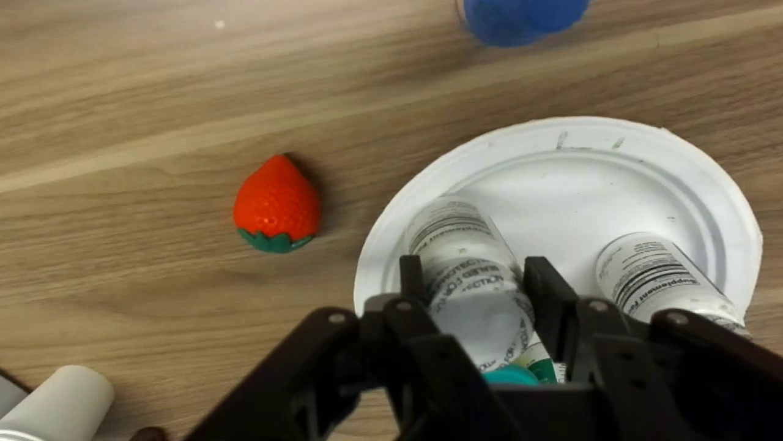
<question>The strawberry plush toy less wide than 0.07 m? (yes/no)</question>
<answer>yes</answer>
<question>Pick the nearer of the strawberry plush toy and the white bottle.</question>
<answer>the white bottle</answer>
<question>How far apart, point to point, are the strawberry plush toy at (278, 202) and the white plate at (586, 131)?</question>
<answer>about 0.15 m</answer>
